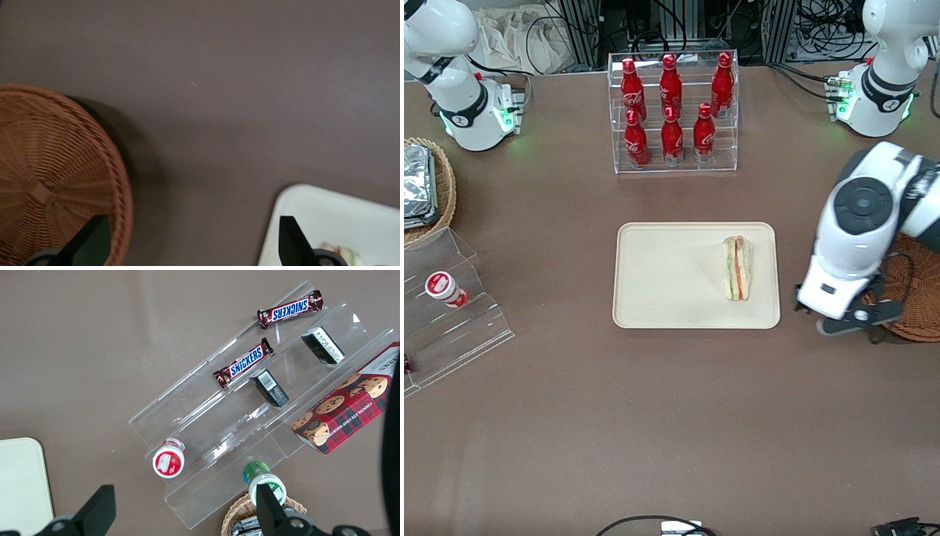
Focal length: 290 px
Prompt: does the tool need to go right to center on the tray at 380,235
Return a boolean.
Response: True

Prompt: Looking through the gripper camera, what's the vertical distance between the gripper's aim line and the tray at 380,235?
Response: Down: 4.2 in

Prompt: Is the basket at 37,182 on the left or right of the gripper as seen in the photo?
Response: Left

Prompt: Moving forward 9 in along where it's aimed, does the hand stay short of the tray at 380,235? Return a boolean.
Response: False

Prompt: How far forward, along the gripper's axis, is the basket at 37,182 from the tips of the jaws?
Response: Approximately 8.9 in

